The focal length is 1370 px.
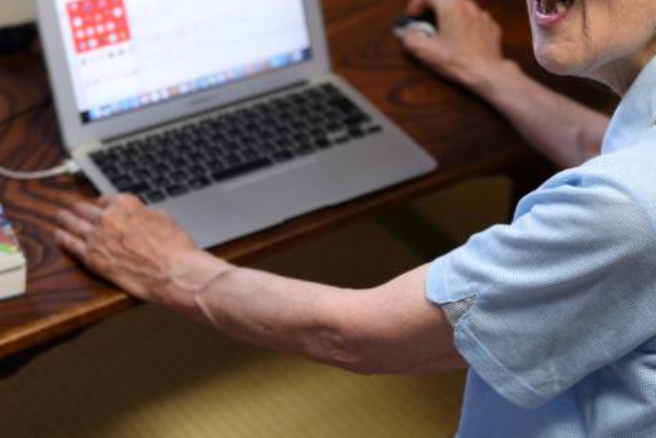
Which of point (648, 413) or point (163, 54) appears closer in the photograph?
point (648, 413)

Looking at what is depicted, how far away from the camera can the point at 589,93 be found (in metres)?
1.94

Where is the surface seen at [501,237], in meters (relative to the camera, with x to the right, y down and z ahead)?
(0.14, 0.01, 1.10)

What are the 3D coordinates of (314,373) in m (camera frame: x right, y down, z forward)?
(-0.02, 0.24, 2.14)

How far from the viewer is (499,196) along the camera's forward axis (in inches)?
100

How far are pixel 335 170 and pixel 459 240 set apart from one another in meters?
0.75

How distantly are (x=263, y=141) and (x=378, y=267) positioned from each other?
2.19ft

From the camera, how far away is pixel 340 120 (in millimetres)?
1785

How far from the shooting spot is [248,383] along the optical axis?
2.13 meters

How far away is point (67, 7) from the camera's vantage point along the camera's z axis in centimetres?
166

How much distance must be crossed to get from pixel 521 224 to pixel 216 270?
48 centimetres

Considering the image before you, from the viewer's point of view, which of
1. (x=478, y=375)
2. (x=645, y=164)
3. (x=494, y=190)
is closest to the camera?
(x=645, y=164)

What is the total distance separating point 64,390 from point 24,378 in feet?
0.23

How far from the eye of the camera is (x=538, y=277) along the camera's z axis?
1.07 meters

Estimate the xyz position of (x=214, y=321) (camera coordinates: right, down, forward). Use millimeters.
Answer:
(-120, 109, 1465)

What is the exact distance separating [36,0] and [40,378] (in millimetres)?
708

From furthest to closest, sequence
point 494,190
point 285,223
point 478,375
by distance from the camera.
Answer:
point 494,190, point 285,223, point 478,375

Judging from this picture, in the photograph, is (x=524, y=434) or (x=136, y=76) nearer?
(x=524, y=434)

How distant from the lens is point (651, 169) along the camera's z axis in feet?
3.35

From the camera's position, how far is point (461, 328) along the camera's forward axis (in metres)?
1.14

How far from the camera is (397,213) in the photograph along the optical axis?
98.1 inches

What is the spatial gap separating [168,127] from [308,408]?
1.81 feet
